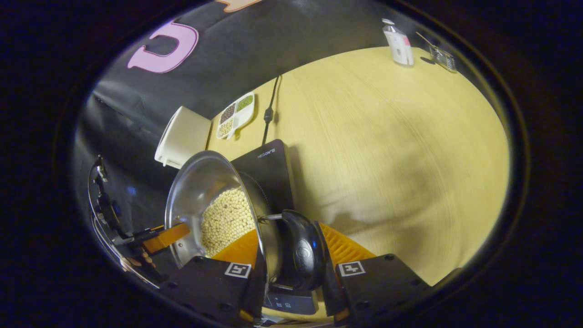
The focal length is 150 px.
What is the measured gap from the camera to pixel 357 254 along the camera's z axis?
7.7 centimetres

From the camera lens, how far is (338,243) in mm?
96

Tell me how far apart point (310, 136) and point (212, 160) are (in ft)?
0.593

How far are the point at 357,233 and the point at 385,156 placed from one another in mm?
141

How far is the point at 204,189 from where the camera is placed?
0.227 meters

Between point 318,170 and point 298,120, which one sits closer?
point 318,170

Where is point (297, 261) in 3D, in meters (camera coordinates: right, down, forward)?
(0.004, 0.081, 0.090)

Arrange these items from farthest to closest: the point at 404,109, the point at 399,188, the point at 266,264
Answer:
the point at 404,109 → the point at 399,188 → the point at 266,264

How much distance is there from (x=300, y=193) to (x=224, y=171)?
5.06 inches

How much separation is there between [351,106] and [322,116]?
0.068 meters

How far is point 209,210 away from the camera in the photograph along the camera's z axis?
0.762 ft

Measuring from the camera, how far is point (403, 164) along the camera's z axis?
178 mm

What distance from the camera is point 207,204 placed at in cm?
23.5

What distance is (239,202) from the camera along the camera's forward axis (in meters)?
0.207

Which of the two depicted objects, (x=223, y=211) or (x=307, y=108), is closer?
(x=223, y=211)

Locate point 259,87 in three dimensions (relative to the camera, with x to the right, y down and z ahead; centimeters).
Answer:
(-11.7, -32.4, 44.0)

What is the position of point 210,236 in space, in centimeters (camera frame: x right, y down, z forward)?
(-15.2, 14.5, 21.3)

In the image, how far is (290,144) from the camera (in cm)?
28.8

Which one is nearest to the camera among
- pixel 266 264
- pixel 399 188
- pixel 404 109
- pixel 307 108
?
pixel 266 264

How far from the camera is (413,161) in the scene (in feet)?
0.559

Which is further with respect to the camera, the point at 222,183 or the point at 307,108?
the point at 307,108

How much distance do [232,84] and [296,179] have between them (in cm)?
44.8

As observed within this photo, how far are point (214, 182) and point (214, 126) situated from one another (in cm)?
38.7
